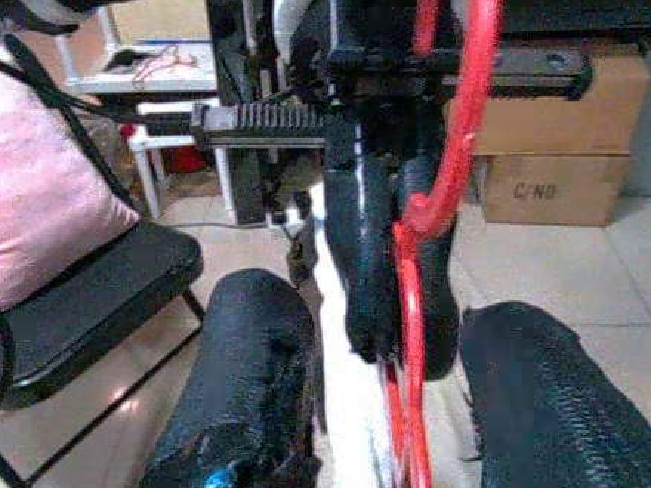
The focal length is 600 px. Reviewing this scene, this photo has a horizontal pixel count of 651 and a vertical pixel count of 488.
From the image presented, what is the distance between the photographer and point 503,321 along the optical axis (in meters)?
0.09

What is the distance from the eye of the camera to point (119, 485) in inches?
41.43

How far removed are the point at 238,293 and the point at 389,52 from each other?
0.322ft

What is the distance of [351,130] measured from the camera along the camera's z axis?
16.7 cm

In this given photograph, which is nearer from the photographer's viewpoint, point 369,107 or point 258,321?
point 258,321

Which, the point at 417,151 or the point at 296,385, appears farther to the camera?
the point at 417,151

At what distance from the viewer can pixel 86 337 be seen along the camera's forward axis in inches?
32.66

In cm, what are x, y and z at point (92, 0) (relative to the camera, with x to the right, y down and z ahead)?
(-9.5, -9.9, 24.9)

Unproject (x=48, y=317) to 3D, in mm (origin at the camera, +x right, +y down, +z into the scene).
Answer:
(-398, 106, 863)

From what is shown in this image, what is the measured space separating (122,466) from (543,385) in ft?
3.80

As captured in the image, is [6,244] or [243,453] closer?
[243,453]

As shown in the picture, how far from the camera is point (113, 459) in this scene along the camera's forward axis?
1101mm

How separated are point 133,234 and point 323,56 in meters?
0.89

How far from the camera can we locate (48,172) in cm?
91.0

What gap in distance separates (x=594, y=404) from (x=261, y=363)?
0.128ft

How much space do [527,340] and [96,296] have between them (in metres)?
0.89

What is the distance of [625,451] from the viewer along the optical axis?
0.196 feet

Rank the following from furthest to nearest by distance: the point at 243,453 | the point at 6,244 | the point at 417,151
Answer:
the point at 6,244
the point at 417,151
the point at 243,453

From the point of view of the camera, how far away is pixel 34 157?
0.90 metres

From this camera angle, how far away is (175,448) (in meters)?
0.06

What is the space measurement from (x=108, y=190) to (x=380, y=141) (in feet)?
2.97

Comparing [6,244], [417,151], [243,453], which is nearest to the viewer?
[243,453]

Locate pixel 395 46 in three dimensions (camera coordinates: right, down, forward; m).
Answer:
(0.019, -0.053, 0.161)
